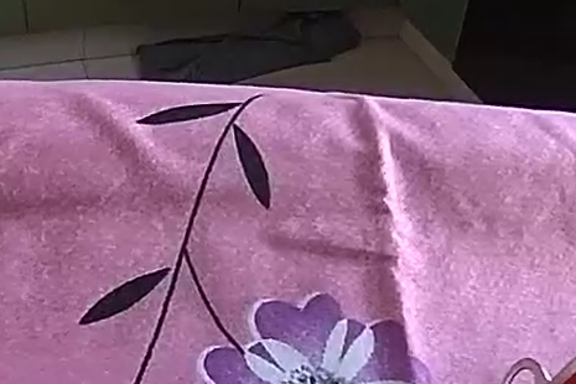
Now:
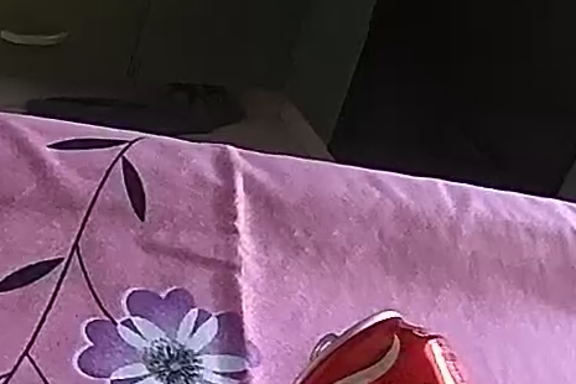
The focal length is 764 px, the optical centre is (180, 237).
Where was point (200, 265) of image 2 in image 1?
[345, 260]
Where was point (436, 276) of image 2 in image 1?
out of view
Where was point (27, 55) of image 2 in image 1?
[130, 0]
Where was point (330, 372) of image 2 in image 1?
out of view
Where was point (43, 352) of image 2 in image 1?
out of view
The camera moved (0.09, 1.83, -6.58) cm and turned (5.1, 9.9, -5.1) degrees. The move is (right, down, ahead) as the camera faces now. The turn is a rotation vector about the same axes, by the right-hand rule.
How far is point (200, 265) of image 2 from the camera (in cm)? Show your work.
Match in image 1: (345, 260)
Lens distortion: small
With the camera's turn undone = (345, 260) rotated by (-5.1, -9.9, 5.1) degrees = (206, 336)
Shift in y = 336 - 265 = 71 px
Pixels from centre = 336 - 237 = 99 px
Depth = (focal length · move down - pixels from centre · move ahead) / shift = (764 · 1.83 - 99 · (-6.58)) / 71 = (1398.12 - (-651.42)) / 71 = 2049.54 / 71 = 28.9 cm
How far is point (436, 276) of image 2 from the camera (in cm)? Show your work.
Match in image 1: out of view, so can't triangulate
Depth ≈ 31.9 cm
